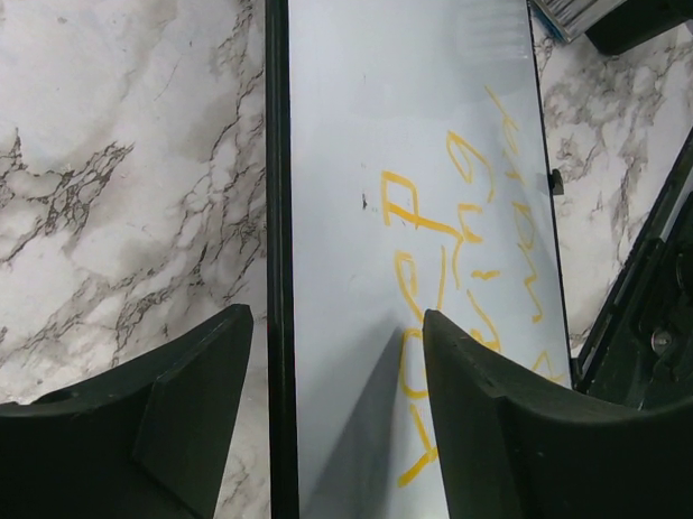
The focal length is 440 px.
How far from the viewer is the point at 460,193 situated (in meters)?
0.215

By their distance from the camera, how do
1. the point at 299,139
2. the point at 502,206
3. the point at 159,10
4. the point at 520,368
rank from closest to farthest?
1. the point at 520,368
2. the point at 299,139
3. the point at 502,206
4. the point at 159,10

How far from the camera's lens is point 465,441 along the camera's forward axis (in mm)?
90

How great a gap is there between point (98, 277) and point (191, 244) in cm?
5.5

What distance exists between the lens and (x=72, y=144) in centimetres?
25.5

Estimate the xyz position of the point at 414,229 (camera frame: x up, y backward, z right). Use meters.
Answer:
(0.012, -0.178, 0.027)

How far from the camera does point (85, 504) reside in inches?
2.47

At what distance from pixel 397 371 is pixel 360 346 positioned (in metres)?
0.022

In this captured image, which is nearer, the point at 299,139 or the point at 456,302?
the point at 299,139

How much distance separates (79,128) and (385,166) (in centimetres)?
19.8

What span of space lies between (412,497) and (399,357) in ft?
0.156

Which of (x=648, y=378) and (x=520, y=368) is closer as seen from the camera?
(x=520, y=368)

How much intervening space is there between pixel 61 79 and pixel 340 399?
0.253 metres

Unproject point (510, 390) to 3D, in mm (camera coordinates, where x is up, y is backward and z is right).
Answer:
(-25, -84, 32)

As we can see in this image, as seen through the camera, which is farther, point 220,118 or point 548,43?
point 548,43

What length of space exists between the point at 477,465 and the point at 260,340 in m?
0.219

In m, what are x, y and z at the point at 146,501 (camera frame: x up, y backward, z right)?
(-0.043, -0.077, -0.036)

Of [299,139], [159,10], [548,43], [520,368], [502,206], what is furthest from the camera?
[548,43]

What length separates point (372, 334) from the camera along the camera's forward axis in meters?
0.148

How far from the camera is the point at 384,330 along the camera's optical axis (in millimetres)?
153

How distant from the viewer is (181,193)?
27.5 centimetres

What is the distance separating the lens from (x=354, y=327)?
0.466 ft

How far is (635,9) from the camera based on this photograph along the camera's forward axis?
391 mm
